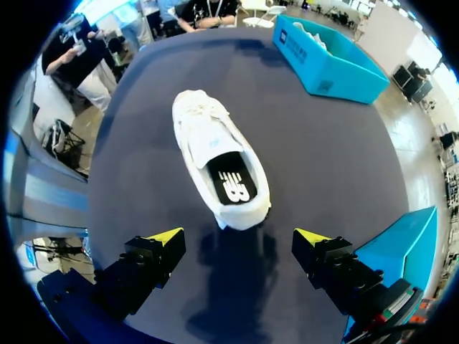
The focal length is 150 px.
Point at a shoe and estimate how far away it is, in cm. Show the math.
Pixel: (216, 153)
Opposite edges: (189, 174), (248, 142)
Span in pixels = sqrt((248 - 189)**2 + (174 - 142)**2) = 67 px
True span ~ 8.3 cm
Depth = focal length * true span / span in pixels = 150 * 8.3 / 67 = 18.6 cm
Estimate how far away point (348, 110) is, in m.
0.335
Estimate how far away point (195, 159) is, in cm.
18.0
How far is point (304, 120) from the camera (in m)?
0.312
